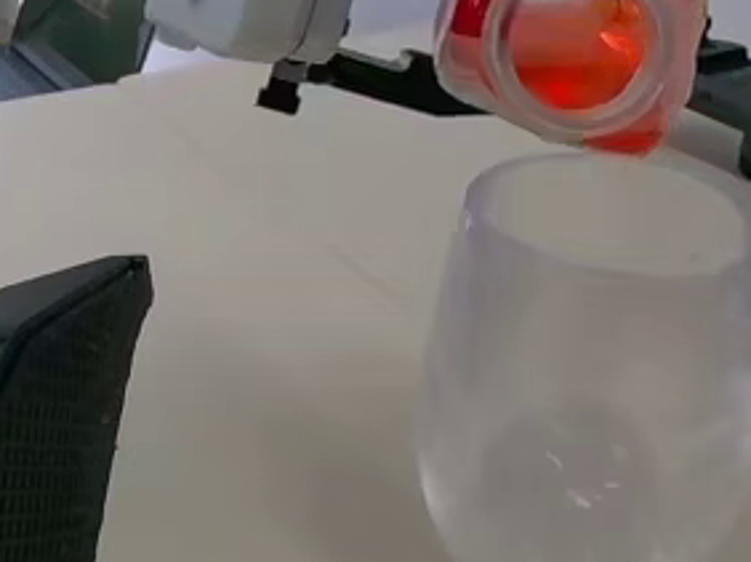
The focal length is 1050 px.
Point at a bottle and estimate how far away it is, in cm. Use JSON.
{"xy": [568, 35], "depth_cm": 22.4}
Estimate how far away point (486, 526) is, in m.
0.21
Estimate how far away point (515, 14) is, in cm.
22.4
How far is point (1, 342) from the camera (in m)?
0.07
